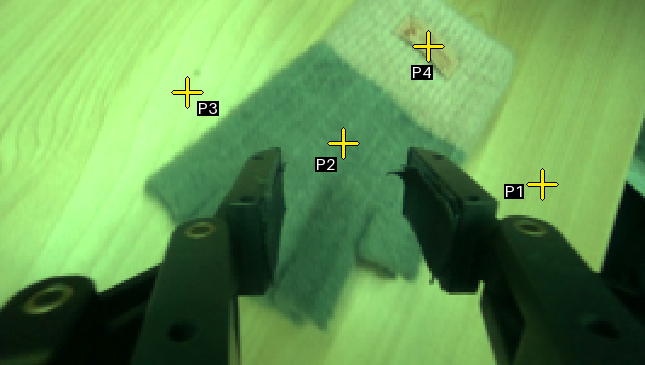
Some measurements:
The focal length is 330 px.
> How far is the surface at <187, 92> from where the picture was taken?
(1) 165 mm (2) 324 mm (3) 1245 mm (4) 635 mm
1
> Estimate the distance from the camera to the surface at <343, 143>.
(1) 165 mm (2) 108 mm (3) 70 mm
1
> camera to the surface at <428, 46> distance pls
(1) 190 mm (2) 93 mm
1
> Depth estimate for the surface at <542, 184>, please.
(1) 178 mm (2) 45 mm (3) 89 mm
1
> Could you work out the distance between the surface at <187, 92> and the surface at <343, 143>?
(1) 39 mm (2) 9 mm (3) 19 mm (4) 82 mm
4
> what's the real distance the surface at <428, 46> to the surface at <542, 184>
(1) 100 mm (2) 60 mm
1
